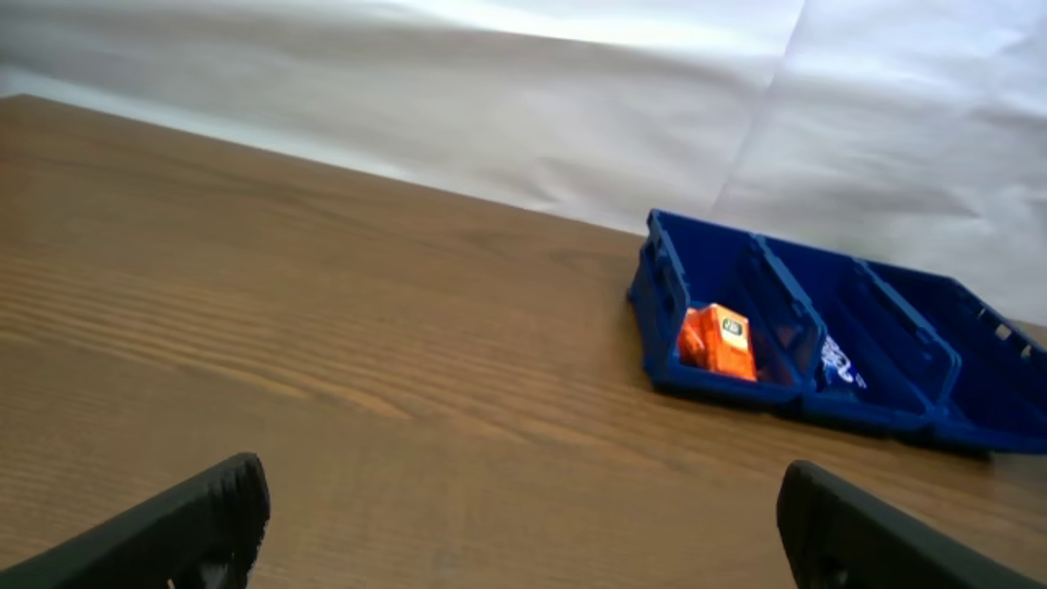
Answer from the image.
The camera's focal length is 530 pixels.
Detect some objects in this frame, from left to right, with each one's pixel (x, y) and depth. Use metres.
1. orange box: [714, 337], 0.386 m
2. blue snack packet: [836, 372], 0.405 m
3. blue plastic bin: [939, 365], 0.366 m

